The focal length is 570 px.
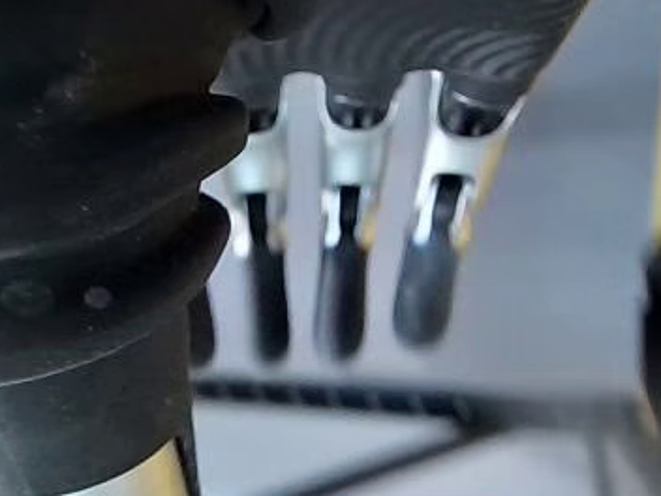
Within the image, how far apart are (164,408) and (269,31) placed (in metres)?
0.06

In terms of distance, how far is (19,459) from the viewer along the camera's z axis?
0.07 metres

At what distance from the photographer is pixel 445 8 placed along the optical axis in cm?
8.6

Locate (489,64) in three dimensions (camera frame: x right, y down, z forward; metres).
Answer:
(0.027, -0.031, 0.104)

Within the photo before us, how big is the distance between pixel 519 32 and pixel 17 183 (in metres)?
0.08

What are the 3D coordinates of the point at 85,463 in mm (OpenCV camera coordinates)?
(-35, 31, 77)

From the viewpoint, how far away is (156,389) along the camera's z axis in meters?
0.08

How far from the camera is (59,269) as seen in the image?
0.06m

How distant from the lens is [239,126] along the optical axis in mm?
75

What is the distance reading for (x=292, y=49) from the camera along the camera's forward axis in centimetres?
9.6

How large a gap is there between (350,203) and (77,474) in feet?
0.35

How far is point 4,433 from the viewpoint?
7.0cm

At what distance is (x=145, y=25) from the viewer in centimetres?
5.3

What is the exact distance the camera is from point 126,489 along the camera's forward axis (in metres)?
0.08

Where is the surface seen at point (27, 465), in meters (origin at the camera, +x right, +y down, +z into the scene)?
(-0.042, 0.030, 0.074)
